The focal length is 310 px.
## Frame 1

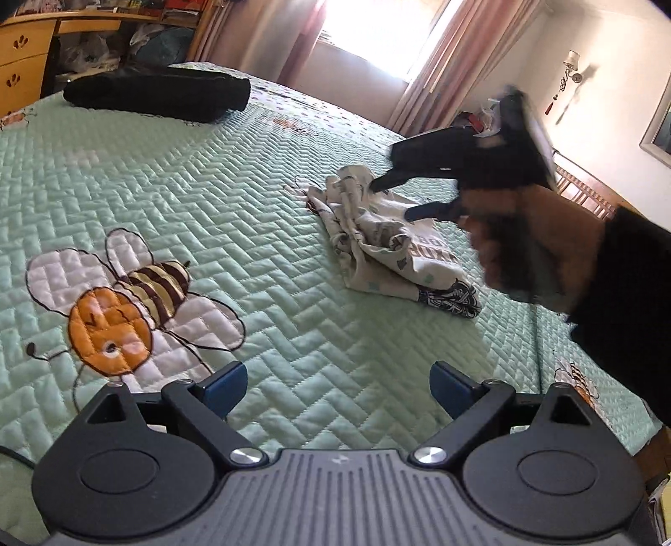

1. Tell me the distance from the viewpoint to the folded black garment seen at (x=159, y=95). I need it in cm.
39.4 centimeters.
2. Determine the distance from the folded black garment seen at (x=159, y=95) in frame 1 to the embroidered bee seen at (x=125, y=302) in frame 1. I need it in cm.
The distance is about 44.5 centimeters.
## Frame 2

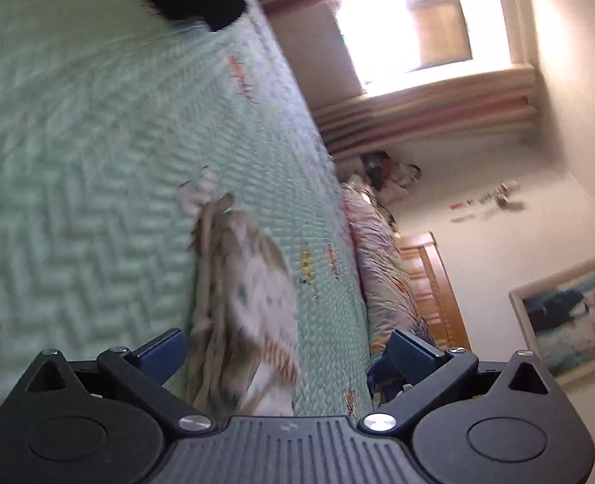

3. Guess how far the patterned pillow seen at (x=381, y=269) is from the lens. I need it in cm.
Roughly 144.6 centimeters.
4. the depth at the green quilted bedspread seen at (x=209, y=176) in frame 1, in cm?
The depth is 33.6 centimeters.
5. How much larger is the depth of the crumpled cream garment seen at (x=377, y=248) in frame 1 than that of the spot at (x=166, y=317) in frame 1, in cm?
My estimate is 11.9 centimeters.
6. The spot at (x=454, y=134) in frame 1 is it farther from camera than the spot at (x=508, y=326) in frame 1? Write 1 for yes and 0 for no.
0
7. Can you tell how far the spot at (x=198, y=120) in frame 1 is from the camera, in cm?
The camera is 45.2 centimeters from the spot at (x=198, y=120) in frame 1.
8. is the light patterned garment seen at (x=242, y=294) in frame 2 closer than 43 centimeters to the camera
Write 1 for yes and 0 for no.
1
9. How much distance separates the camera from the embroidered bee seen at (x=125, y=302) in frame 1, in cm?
Close to 16.5 centimeters.
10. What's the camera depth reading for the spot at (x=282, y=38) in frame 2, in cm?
I'd estimate 193.9 centimeters.
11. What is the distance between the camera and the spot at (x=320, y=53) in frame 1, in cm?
I'd say 186.0 centimeters.
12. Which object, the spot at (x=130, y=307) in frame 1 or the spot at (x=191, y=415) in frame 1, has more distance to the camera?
The spot at (x=130, y=307) in frame 1, it's more distant.
